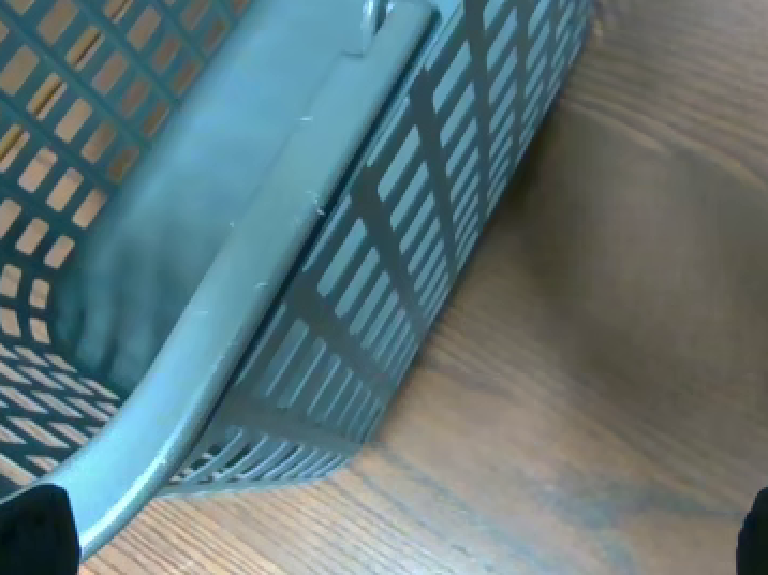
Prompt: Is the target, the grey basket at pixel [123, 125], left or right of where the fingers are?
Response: left

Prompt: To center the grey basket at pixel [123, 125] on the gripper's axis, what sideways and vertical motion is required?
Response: The gripper should go 17.8 cm to the left and 3.4 cm down.

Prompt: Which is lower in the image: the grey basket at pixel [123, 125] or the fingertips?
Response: In the image, the fingertips appear lower than the grey basket at pixel [123, 125].

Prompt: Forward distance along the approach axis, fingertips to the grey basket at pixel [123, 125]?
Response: 37.0 cm more.

